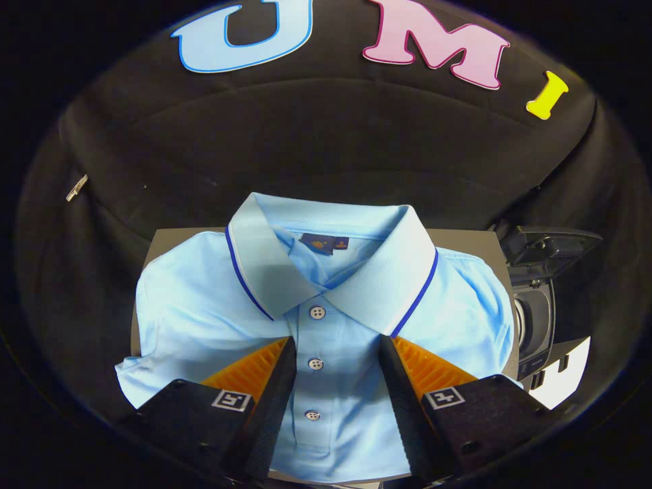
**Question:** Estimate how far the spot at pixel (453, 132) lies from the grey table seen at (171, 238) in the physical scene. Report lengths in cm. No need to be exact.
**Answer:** Roughly 70 cm.

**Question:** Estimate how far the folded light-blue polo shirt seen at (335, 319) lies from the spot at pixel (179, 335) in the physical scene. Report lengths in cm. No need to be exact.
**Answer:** Roughly 11 cm.

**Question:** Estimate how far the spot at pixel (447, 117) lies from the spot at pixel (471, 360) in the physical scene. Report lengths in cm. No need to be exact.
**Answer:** Roughly 63 cm.

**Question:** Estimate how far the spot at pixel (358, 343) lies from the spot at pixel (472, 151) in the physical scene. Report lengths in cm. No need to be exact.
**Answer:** Roughly 74 cm.

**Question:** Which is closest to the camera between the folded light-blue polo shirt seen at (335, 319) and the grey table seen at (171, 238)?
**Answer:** The folded light-blue polo shirt.

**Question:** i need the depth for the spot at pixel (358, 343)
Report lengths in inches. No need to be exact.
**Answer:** Roughly 5 in.

